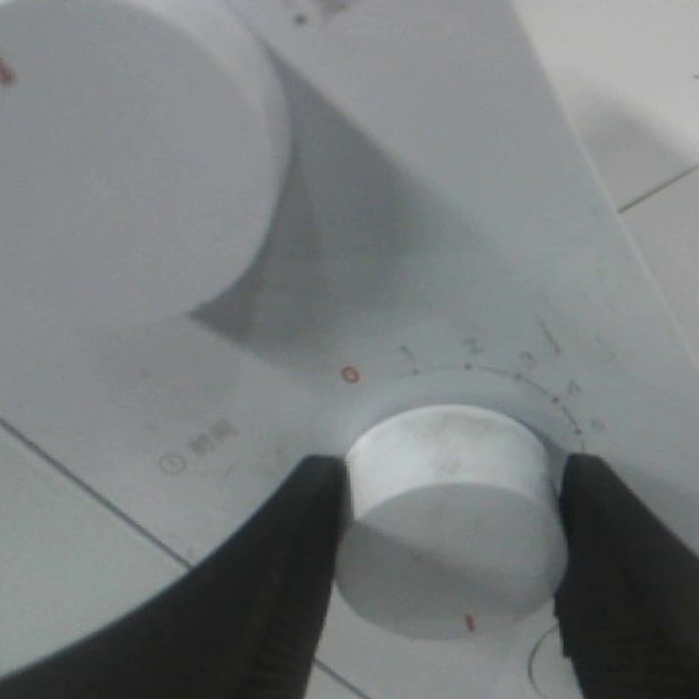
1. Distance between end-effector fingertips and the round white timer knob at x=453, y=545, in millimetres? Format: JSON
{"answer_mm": 15}
